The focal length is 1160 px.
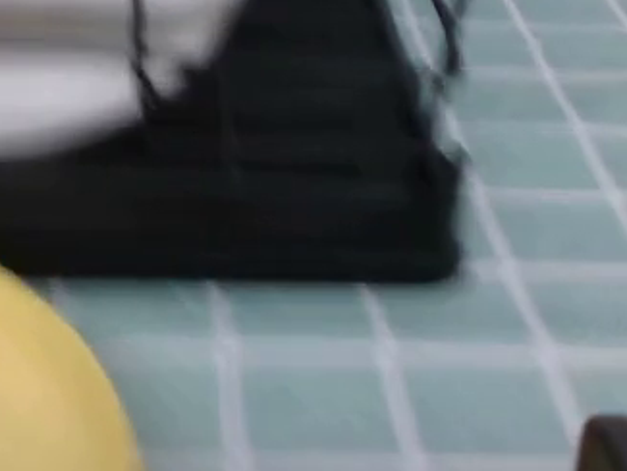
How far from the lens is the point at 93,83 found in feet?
1.352

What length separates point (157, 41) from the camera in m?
0.407

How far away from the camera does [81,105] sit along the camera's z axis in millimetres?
413

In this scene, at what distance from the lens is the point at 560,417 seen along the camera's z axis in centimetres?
38.5
